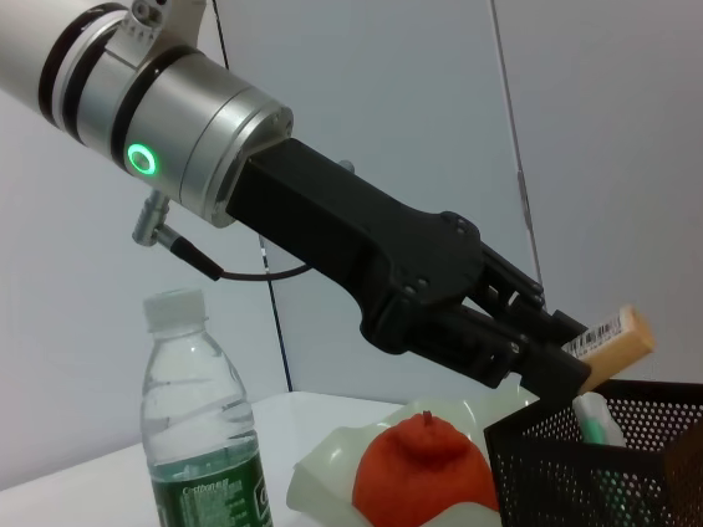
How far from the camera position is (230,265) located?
35.31 inches

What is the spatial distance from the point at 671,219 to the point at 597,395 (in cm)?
24.2

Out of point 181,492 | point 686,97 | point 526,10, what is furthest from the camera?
point 526,10

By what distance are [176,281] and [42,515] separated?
0.970 feet

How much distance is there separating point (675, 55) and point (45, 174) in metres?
0.60

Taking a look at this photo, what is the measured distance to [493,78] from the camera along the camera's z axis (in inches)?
24.13

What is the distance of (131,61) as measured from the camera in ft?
0.96

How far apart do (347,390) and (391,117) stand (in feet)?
1.03

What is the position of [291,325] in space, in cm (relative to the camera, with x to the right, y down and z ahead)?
(-7.2, 7.4, 90.6)

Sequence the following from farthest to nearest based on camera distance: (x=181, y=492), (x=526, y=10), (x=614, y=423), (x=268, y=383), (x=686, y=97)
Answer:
1. (x=268, y=383)
2. (x=526, y=10)
3. (x=686, y=97)
4. (x=181, y=492)
5. (x=614, y=423)

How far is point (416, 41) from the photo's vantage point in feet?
2.19

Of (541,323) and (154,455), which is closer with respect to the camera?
(541,323)

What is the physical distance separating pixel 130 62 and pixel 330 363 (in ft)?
1.97

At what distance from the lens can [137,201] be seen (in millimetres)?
838

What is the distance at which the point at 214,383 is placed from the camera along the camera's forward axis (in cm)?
40.3

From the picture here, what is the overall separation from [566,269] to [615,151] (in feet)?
0.33

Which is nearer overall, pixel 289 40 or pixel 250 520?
pixel 250 520

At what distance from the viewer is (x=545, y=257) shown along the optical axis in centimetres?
60.8

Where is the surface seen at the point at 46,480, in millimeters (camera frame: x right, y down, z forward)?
(-299, 213, 749)

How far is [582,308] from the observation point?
23.29 inches

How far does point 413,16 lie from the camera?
66.5 centimetres

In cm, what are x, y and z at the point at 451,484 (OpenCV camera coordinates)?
(5.5, 12.2, 42.0)

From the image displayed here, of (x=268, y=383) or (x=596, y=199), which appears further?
(x=268, y=383)
